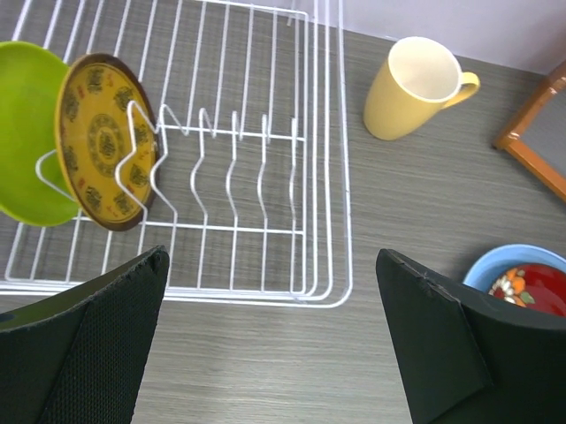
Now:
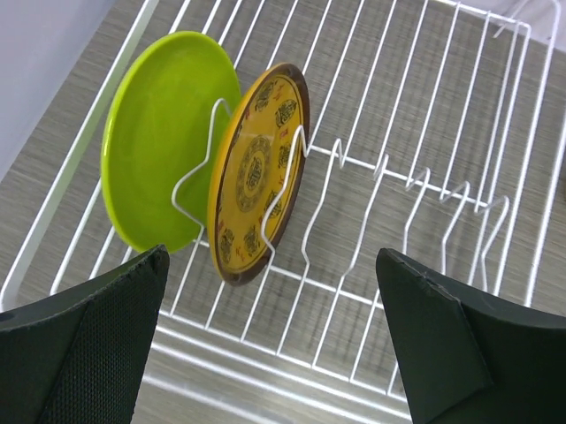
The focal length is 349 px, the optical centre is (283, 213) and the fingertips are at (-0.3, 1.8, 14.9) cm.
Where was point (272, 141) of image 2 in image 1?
[119, 121]
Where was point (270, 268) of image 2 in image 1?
[145, 223]
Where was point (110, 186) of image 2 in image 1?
out of view
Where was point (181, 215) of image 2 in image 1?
[48, 188]
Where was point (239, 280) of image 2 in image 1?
[114, 228]
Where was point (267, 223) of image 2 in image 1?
[137, 190]
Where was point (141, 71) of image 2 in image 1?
out of view
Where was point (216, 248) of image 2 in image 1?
[81, 201]
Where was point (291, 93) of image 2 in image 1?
[122, 81]
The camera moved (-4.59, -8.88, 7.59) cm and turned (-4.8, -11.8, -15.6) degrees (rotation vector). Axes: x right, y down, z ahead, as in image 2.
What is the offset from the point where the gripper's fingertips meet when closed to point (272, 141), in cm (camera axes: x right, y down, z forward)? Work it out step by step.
Same point in image 1: (119, 121)
Lens distortion: small
With the camera's turn undone = (119, 121) rotated by (4.8, 11.8, 15.6) degrees = (229, 66)
Shift in y = 66 − 141 = -75 px
Pixels from centre = 66 − 213 = -147 px
Depth = (focal length × move down − pixels from centre × move ahead) ÷ shift = (349 × (-8.88) − (-147) × 7.59) ÷ (-75) = (-3099.12 − (-1115.73)) ÷ (-75) = -1983.39 ÷ (-75) = 26.4 cm
Right of the camera = (x − centre x) × depth ÷ focal length = (272 − 283) × 26.4 ÷ 349 = -0.8 cm
Down from the camera = (y − centre y) × depth ÷ focal length = (141 − 213) × 26.4 ÷ 349 = -5.4 cm
Offset = (right, down, depth) − fingertips = (-0.8, -5.4, 26.4) − (-0.3, 1.8, 14.9) = (-0.5, -7.2, 11.5) cm
Between the fingers? no
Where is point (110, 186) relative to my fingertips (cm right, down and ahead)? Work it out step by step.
Same point in image 1: out of view, so can't triangulate
Depth ≈ 17.4 cm
Right of the camera ≈ -8.8 cm
Down from the camera ≈ -1.4 cm
Offset = (right, down, depth) − fingertips = (-8.8, -1.4, 17.4) − (-0.3, 1.8, 14.9) = (-8.5, -3.2, 2.5) cm
Between the fingers? no
